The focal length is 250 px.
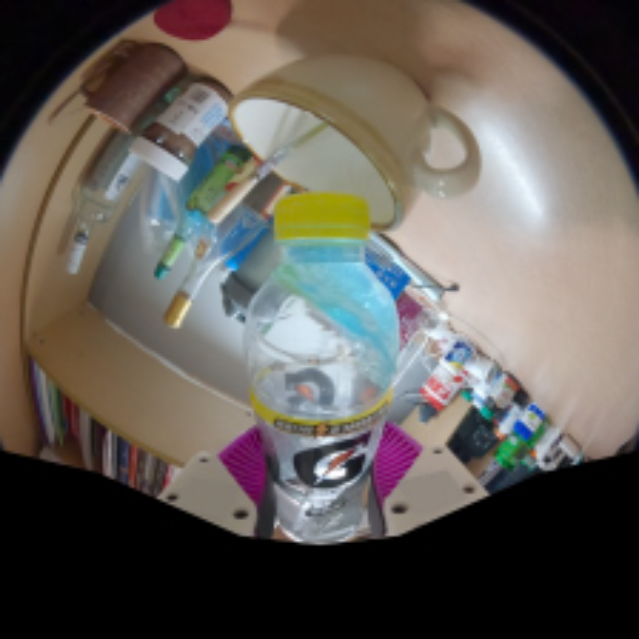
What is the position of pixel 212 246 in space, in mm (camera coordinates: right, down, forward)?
(-149, -98, 309)

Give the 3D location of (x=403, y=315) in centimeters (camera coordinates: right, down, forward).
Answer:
(18.2, -0.6, 52.8)

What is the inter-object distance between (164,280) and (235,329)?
9.58 inches

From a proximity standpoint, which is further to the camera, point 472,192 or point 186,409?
point 186,409

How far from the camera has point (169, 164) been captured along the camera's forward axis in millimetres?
185

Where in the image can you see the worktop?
[115,372]

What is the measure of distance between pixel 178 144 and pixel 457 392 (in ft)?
2.67

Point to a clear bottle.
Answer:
[315, 358]

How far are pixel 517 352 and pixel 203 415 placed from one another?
0.61 m

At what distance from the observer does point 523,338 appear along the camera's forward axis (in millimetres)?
247

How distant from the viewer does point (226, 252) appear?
1.074ft

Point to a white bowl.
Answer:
(320, 144)

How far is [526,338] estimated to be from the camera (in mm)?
240

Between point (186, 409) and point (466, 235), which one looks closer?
point (466, 235)

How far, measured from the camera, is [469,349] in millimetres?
495

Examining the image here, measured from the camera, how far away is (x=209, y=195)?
31.1 cm

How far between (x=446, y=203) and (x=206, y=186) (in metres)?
0.32

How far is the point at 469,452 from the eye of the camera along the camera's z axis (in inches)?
26.19

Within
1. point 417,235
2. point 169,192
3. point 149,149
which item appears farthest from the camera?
point 169,192

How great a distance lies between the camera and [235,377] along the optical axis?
27.61 inches
